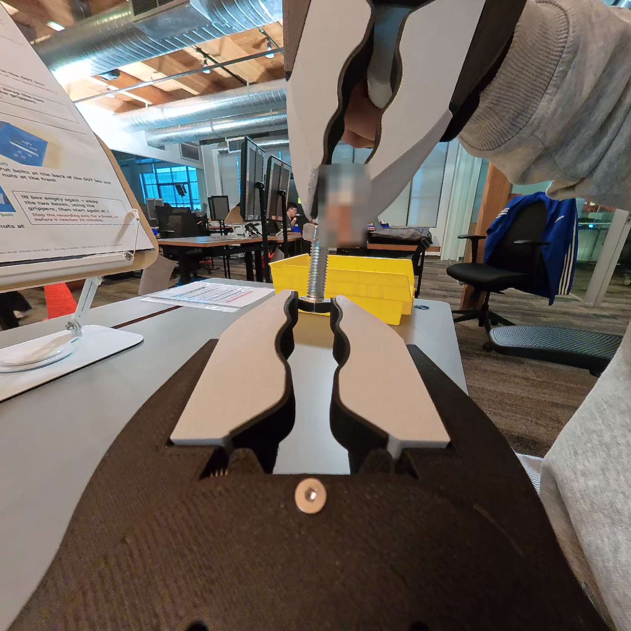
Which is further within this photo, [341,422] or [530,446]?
[530,446]

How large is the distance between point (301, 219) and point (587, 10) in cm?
371.4

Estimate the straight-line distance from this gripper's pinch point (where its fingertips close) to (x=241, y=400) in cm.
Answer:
8.1

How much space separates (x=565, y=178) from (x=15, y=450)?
558 mm

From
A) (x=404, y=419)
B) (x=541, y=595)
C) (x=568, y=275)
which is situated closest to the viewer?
(x=541, y=595)

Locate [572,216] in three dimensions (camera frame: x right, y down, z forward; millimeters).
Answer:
(1711, -662, 1764)

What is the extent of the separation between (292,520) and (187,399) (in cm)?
4.3

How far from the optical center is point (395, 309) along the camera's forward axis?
1.633ft

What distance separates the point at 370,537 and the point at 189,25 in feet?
12.181

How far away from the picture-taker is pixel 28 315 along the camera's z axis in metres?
2.640

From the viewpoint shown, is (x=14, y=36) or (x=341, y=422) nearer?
(x=341, y=422)

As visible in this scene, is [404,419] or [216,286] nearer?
[404,419]

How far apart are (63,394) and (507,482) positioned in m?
0.417

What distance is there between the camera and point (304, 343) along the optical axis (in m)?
0.434

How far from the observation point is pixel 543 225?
189.5 centimetres

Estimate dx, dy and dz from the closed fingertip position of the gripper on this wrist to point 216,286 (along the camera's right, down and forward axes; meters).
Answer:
(-0.299, -0.079, 0.660)

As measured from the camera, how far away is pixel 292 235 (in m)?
3.743

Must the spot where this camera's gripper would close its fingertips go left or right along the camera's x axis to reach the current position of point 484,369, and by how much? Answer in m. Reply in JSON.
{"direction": "right", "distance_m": 1.116}

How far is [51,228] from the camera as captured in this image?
31.9 cm

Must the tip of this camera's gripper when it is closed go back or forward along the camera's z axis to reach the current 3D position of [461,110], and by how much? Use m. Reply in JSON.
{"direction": "back", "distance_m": 0.034}

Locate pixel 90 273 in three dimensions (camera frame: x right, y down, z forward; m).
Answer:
(-0.298, -0.056, 0.351)

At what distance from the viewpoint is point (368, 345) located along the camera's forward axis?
9.2 centimetres

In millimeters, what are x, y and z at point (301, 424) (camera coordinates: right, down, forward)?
(-14, 109, 264)

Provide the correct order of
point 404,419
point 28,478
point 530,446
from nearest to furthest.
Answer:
point 404,419, point 28,478, point 530,446

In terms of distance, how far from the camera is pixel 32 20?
137.83 inches

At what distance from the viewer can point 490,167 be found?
2.328 metres

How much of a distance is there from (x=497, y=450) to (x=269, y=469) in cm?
19.4
